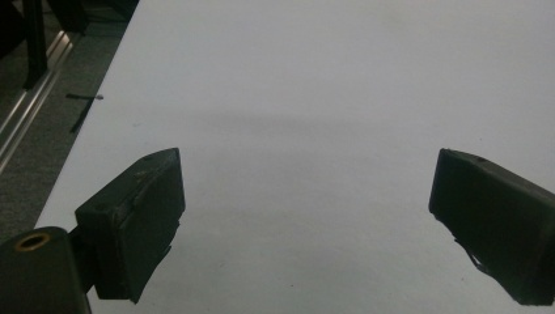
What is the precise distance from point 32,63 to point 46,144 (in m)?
0.324

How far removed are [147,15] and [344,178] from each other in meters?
0.199

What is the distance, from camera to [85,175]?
0.469 feet

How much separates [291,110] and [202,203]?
0.080m

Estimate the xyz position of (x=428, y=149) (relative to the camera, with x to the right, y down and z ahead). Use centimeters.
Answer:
(9.2, -0.5, 17.3)

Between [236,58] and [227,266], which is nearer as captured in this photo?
[227,266]

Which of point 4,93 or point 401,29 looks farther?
point 4,93

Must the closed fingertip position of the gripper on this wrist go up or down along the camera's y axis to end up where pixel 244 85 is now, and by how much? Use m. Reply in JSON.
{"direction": "up", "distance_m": 0.050}

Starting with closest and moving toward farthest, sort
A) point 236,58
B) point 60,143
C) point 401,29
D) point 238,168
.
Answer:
point 238,168 < point 236,58 < point 401,29 < point 60,143

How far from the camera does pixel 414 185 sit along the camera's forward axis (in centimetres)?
15.8

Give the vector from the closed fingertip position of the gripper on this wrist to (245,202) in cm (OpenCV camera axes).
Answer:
(-2.6, 2.1, 3.2)

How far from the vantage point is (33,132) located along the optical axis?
923 millimetres

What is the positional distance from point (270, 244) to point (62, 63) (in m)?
1.381

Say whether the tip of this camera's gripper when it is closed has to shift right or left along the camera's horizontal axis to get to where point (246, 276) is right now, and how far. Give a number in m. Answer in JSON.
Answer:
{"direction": "left", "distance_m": 0.023}

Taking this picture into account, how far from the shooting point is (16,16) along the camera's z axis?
89.9 centimetres

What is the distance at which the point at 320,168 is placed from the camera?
15.9 cm

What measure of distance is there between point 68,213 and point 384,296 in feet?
0.485

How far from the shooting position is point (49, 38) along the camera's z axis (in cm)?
110.7

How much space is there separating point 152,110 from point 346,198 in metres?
0.124

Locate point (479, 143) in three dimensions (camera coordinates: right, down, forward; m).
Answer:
(0.129, -0.009, 0.180)

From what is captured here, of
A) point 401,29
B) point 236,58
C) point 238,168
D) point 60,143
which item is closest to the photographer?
point 238,168

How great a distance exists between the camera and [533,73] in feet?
0.758

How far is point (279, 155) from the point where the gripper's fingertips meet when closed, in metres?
0.051

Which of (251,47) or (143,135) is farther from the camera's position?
(251,47)

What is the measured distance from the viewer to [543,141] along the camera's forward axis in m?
0.187

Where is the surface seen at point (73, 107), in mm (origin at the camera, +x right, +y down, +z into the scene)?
(-719, -174, 995)

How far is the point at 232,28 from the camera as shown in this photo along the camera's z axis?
22.4 centimetres
